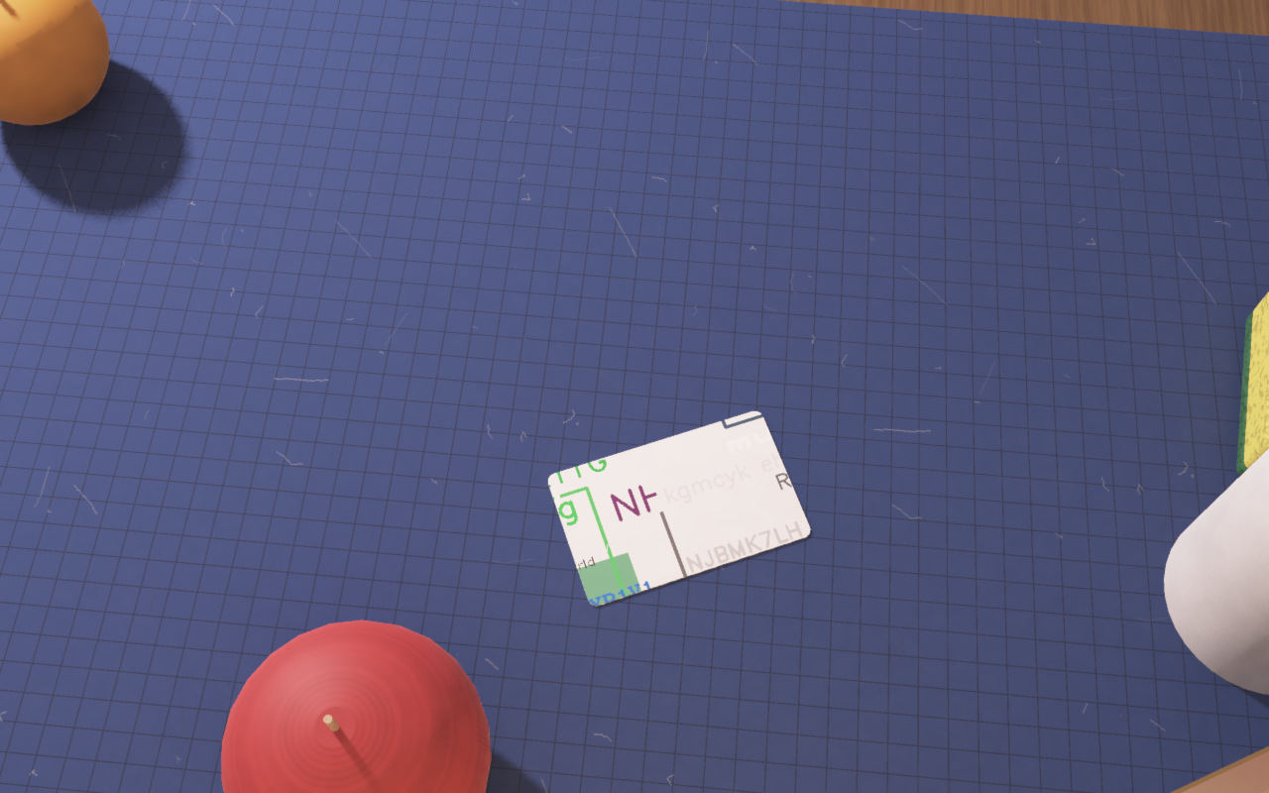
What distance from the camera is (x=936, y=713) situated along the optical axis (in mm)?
479

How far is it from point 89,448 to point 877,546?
298 mm

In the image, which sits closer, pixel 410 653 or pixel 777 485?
pixel 410 653

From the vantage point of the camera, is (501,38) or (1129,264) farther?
(501,38)

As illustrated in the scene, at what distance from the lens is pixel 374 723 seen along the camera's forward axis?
1.319 feet

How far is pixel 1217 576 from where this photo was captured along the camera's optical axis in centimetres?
45.4

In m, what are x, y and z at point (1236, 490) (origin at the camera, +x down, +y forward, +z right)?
(0.030, 0.449, 0.196)

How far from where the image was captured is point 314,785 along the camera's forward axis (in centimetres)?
39.5

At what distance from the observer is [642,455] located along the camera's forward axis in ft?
1.71

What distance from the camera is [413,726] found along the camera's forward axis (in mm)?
405

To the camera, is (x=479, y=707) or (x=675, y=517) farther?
(x=675, y=517)

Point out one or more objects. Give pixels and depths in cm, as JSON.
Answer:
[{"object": "card", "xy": [677, 508], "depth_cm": 51.1}]

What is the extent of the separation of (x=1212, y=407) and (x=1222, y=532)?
95 mm

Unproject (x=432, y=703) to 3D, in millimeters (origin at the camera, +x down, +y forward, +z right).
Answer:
(92, 412, -60)

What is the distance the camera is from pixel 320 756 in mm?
397

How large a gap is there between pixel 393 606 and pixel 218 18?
288 millimetres

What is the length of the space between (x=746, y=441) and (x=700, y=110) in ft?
0.51

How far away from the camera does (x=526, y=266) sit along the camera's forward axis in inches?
21.97
